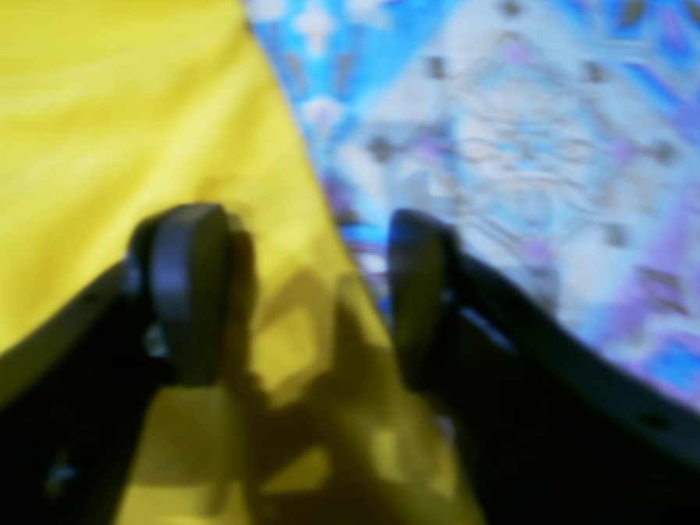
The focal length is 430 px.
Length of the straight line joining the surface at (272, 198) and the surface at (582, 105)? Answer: Around 10.5 cm
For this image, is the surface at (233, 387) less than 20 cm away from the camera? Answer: Yes
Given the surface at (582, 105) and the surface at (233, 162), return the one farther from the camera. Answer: The surface at (582, 105)
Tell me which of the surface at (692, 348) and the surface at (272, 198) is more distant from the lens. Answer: The surface at (692, 348)
